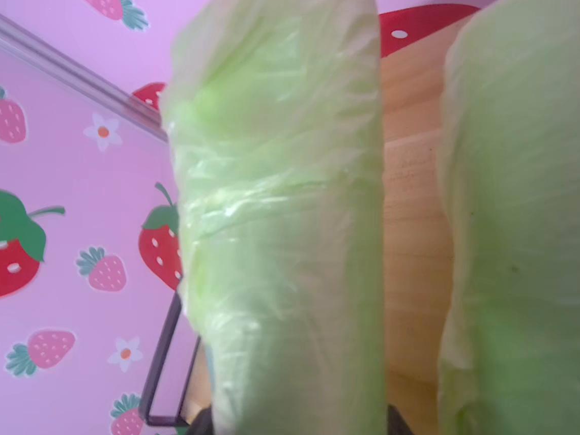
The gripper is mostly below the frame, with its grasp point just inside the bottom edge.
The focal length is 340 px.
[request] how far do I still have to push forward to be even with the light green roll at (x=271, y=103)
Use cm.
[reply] 2.0 centimetres
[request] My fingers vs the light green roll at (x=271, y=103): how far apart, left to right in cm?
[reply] left 0.6 centimetres
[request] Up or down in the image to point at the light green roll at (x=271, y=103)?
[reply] up
